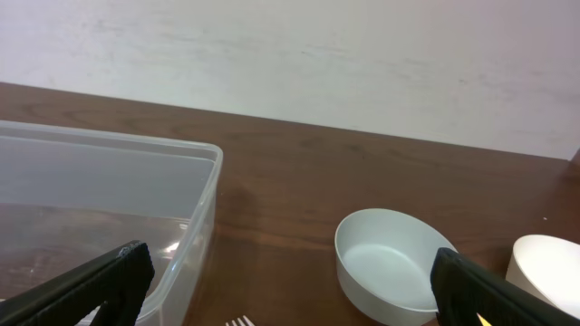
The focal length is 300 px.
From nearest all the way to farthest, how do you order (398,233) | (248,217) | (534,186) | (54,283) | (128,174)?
(54,283), (128,174), (398,233), (248,217), (534,186)

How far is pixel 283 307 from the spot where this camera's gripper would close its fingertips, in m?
0.194

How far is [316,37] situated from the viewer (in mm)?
521

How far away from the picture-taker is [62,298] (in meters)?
0.061

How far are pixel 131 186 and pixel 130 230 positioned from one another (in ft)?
0.162

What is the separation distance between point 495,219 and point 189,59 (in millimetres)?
570

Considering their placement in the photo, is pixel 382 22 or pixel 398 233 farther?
pixel 382 22

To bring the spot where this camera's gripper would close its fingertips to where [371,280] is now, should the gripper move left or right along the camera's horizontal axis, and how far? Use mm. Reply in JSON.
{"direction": "right", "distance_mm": 85}

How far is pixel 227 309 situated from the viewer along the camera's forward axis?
0.256 meters

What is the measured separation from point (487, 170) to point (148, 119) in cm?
63.5

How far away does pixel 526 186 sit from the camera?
0.498 metres

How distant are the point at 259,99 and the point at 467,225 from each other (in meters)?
0.412

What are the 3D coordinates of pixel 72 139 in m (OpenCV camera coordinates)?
(-0.212, -0.022, 0.286)

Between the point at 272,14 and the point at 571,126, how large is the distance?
0.616m

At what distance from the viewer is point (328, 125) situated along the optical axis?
0.607 meters

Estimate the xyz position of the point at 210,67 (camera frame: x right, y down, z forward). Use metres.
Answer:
(-0.146, -0.180, 0.561)

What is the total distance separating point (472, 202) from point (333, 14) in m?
0.376

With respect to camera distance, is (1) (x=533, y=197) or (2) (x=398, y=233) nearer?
(2) (x=398, y=233)

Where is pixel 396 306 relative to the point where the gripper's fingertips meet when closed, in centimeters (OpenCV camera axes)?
(8.5, 7.8, 13.3)

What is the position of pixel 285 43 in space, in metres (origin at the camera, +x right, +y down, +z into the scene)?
(-0.003, -0.212, 0.529)

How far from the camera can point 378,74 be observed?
1.797 ft

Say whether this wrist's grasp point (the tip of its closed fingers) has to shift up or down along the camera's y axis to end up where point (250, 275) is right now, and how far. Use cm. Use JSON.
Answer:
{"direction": "down", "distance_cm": 7.7}

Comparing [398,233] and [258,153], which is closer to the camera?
[398,233]

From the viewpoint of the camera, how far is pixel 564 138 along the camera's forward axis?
0.587 m

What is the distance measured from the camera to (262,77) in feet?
1.846

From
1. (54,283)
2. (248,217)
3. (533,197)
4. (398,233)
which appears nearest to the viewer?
(54,283)

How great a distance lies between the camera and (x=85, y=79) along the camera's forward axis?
59.3 centimetres
